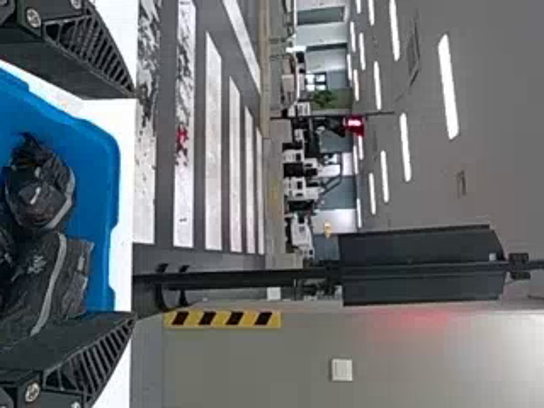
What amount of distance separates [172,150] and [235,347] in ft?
4.863

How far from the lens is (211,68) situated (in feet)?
12.835

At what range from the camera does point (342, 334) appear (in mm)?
2313

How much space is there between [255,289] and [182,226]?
10.101 feet

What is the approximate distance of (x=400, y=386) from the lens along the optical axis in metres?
2.218

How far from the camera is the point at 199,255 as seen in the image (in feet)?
10.756

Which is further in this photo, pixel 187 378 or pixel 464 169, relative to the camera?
pixel 464 169

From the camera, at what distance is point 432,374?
220.2 centimetres

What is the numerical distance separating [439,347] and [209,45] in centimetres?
349.3

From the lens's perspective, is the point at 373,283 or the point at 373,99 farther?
the point at 373,99

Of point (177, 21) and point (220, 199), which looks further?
point (220, 199)

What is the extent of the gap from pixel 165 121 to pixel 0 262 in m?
2.469

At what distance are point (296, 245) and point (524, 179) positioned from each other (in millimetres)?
6806

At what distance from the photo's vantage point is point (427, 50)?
5.218 metres

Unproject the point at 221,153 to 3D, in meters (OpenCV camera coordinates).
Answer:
(-0.567, -0.566, 4.165)

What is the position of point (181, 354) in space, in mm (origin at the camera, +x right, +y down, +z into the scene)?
(-603, 997, 2437)

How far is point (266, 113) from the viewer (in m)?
7.116

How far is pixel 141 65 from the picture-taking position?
235.3 centimetres

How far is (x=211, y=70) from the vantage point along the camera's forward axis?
3.907 metres

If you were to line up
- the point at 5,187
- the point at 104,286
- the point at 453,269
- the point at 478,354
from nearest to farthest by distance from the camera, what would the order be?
the point at 5,187
the point at 104,286
the point at 453,269
the point at 478,354

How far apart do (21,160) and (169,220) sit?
2314mm

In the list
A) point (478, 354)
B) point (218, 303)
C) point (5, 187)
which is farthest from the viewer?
point (218, 303)

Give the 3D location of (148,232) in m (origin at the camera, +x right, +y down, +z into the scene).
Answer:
(-0.786, 0.179, 2.350)
